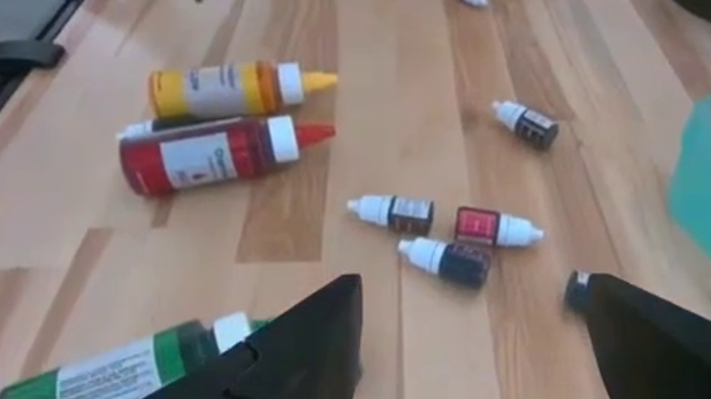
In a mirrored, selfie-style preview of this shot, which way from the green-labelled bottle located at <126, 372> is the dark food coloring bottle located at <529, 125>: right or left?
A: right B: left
B
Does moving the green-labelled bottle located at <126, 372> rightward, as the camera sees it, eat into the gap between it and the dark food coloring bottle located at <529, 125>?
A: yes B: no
A
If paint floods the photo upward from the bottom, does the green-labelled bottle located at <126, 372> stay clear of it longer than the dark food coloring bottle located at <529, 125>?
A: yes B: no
B
